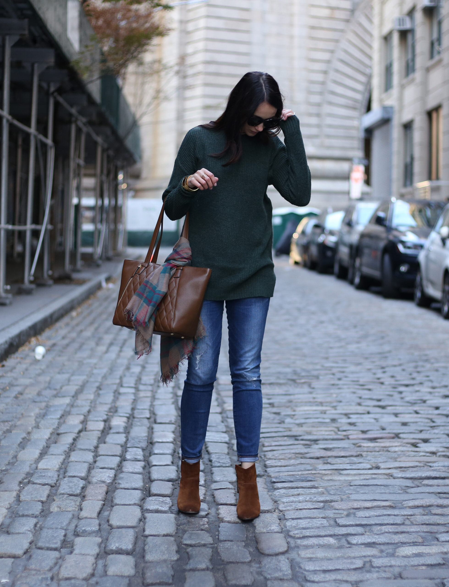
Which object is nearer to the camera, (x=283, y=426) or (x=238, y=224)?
(x=238, y=224)

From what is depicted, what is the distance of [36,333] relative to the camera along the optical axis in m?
8.61

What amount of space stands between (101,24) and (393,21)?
13637mm

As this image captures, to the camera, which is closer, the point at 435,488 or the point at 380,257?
the point at 435,488

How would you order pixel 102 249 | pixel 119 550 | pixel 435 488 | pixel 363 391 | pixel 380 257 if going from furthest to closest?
pixel 102 249 > pixel 380 257 > pixel 363 391 > pixel 435 488 > pixel 119 550

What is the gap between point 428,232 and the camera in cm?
1378

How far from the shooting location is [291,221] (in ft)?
103

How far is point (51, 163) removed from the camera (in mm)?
13320

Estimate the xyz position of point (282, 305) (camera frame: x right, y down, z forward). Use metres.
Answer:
(0.91, 0.18, 12.96)

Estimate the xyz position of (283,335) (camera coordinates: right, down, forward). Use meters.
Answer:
(0.68, 0.48, 9.46)

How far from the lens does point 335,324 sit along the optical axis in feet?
34.1

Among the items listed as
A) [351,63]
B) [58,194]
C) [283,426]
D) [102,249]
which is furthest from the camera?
[351,63]

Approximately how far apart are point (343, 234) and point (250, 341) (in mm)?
14975

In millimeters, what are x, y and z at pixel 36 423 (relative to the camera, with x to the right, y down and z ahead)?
(-1141, 788, 5023)

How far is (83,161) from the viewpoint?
19.3 meters

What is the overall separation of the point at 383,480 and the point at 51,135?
1063 centimetres

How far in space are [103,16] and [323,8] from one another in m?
29.3

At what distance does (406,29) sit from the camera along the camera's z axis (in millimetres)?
27891

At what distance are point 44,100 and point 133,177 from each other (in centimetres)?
2884

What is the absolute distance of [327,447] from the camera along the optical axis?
4.65 metres

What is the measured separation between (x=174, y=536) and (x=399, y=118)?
27.4 meters

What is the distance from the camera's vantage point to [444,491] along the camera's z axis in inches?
152

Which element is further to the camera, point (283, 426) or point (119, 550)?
point (283, 426)
